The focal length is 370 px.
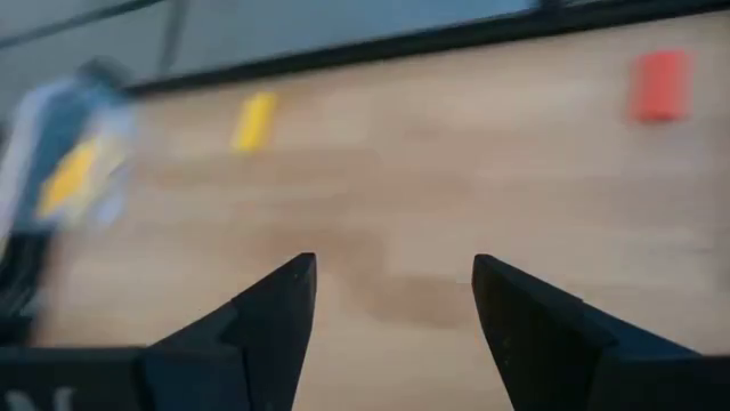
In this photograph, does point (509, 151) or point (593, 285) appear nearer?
point (593, 285)

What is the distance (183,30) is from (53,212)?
1572 millimetres

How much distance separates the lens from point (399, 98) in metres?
0.412

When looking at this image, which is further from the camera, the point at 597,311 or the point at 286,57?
the point at 286,57

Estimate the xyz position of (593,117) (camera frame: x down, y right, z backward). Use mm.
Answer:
(-80, 212, -335)

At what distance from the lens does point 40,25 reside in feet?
7.303

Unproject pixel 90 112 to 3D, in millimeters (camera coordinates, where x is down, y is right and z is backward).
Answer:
(-149, -443, -593)

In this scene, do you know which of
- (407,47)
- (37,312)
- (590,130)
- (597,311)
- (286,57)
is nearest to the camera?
(597,311)

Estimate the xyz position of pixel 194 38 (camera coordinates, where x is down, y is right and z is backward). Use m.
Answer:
(-0.784, -0.798, -1.729)

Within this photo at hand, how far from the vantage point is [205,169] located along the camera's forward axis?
492 millimetres

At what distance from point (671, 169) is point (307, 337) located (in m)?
0.350

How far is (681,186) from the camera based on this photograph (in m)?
0.298

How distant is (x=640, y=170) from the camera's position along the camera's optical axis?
0.311 meters

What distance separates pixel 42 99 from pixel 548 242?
0.714 meters

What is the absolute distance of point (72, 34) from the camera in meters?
2.097

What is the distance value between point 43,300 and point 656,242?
0.757 m

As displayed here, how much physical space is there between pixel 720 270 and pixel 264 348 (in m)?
0.360

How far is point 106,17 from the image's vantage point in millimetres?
2031

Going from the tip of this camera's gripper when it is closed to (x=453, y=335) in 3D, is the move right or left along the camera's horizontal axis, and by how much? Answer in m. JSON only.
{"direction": "right", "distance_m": 0.072}

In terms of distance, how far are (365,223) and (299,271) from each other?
1.004 ft

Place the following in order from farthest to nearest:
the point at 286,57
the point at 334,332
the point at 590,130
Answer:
the point at 286,57 → the point at 334,332 → the point at 590,130

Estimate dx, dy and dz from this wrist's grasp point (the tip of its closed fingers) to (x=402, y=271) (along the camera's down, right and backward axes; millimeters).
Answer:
(48, 28, -257)

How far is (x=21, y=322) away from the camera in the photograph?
0.523 meters

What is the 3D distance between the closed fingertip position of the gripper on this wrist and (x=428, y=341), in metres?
0.262

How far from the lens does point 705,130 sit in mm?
301

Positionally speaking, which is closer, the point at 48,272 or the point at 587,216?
the point at 587,216

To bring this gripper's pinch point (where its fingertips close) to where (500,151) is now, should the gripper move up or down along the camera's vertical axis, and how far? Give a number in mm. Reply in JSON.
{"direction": "up", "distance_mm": 70}
